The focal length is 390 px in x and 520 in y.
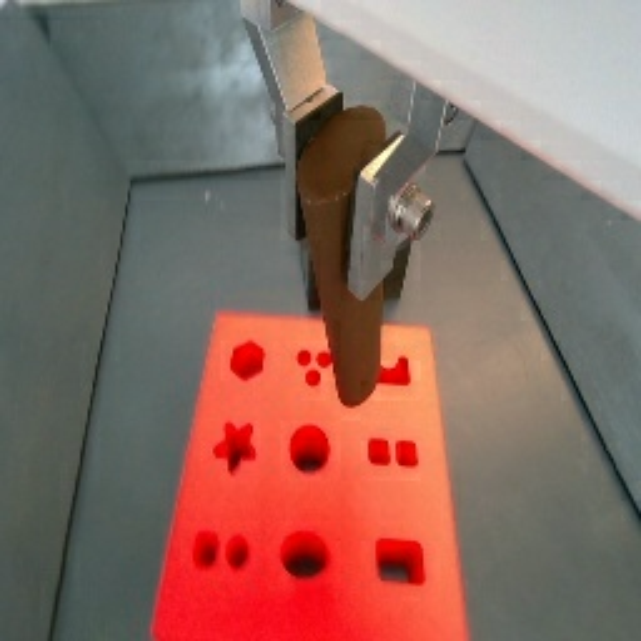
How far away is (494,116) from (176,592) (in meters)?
0.318

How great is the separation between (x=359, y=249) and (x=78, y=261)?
46.1 centimetres

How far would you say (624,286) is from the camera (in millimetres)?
421

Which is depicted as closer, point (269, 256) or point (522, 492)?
point (522, 492)

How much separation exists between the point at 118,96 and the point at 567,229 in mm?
644

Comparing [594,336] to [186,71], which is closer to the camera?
[594,336]

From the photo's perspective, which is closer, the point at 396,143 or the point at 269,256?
the point at 396,143

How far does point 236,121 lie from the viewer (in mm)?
616

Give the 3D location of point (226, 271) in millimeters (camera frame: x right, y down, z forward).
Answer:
(-115, -51, 523)

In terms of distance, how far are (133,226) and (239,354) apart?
271 mm

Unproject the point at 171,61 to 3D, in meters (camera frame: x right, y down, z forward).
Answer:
(-0.216, -0.300, 0.594)

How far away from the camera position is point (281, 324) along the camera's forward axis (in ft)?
1.373

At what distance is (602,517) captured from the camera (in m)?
0.375

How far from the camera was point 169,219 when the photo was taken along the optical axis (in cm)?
57.2

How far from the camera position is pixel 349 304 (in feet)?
0.524

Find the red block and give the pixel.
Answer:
[306,476]

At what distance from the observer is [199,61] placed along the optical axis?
59.9 centimetres

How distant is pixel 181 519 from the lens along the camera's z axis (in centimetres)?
31.9
